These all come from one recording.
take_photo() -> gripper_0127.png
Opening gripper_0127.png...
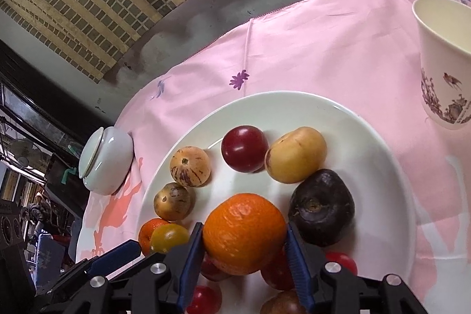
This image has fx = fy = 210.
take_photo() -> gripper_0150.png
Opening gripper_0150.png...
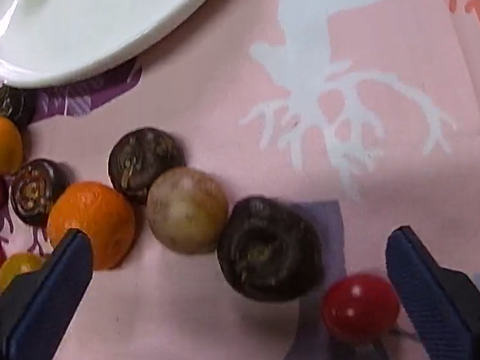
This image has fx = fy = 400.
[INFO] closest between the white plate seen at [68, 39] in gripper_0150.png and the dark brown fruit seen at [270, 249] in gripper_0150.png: the dark brown fruit
